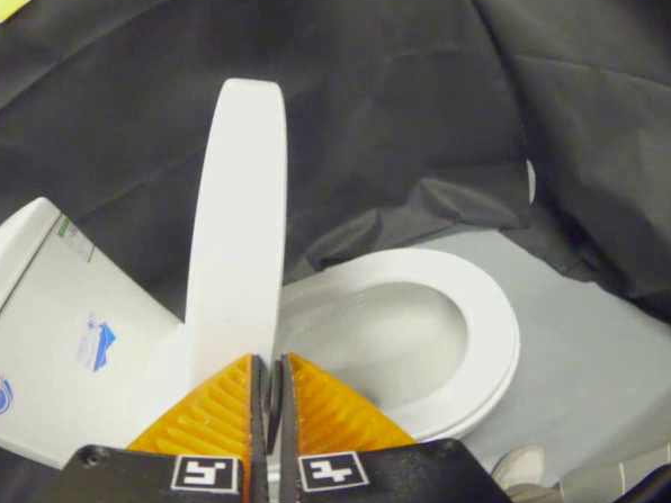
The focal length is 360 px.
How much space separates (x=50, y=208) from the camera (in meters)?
0.398

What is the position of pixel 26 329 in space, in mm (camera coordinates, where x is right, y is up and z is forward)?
(-327, -113, 280)

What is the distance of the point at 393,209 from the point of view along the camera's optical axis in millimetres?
1239

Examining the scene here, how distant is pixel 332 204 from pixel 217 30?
689 millimetres

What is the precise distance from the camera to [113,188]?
2.731 feet

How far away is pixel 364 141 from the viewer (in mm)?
1030

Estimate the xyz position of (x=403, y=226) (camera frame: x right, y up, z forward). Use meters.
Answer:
(0.241, 0.095, 1.257)

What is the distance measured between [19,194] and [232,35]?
0.761 meters

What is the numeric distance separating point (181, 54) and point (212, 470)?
893 millimetres

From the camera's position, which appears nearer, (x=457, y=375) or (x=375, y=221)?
(x=457, y=375)

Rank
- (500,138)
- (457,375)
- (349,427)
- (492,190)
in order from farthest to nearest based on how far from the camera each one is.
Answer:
(492,190)
(500,138)
(457,375)
(349,427)

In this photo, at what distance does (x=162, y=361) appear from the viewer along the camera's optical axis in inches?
19.35

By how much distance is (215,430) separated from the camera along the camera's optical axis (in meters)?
0.091

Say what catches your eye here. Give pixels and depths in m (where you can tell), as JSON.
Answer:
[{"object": "open bowl", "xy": [377, 337]}, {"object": "black cloth wall", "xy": [393, 62], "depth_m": 0.861}, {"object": "tank", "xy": [34, 333], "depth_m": 0.290}, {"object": "lid", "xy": [239, 231]}, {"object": "seat", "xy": [489, 333], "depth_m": 0.438}]

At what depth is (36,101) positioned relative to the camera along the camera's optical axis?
1.865ft

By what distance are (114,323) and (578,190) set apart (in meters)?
1.053

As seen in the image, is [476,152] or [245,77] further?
[476,152]

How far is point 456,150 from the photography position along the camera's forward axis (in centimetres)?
106.3
